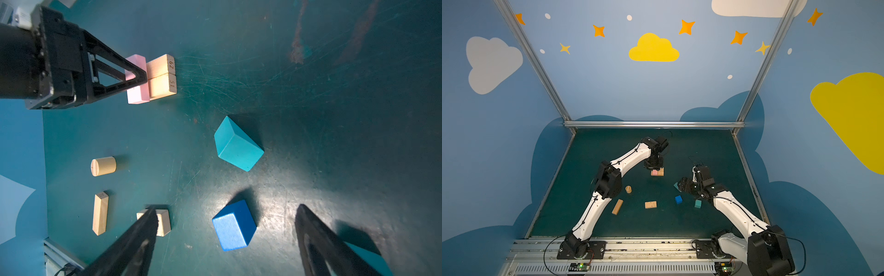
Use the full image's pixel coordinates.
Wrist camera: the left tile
**Need to know the nearer one: the tan cylinder @ 102,166 or the blue cube @ 233,225. Use a full sentence.**
In the depth comparison of the tan cylinder @ 102,166 and the blue cube @ 233,225, the closer one is the blue cube.

**the depth at the loose tan bar @ 100,212? Use a full sentence.**
The loose tan bar @ 100,212 has a depth from the camera of 12.2 inches.

**What width must the gripper clear to close on the tan cylinder @ 102,166? Tell me briefly.**
Edge to edge, the tan cylinder @ 102,166 spans 1.1 inches.

**How far is the loose tan bar @ 100,212 from the blue cube @ 233,225? Use a full sentence.**
distance from the loose tan bar @ 100,212 to the blue cube @ 233,225 is roughly 12.2 inches

